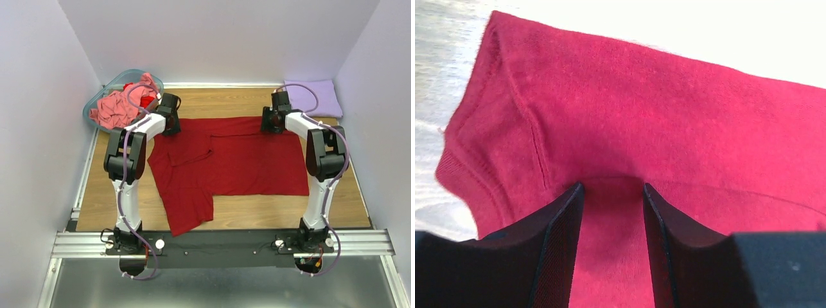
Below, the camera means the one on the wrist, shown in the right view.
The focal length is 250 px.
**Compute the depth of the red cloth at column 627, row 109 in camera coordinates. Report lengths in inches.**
5.4 inches

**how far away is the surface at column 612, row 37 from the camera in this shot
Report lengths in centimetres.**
13.3 centimetres

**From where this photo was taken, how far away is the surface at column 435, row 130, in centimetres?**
14.0 centimetres

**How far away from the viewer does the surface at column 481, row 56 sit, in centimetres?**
12.8 centimetres

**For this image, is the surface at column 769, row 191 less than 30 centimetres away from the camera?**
Yes

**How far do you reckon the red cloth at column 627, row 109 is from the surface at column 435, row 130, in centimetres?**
10.8 centimetres

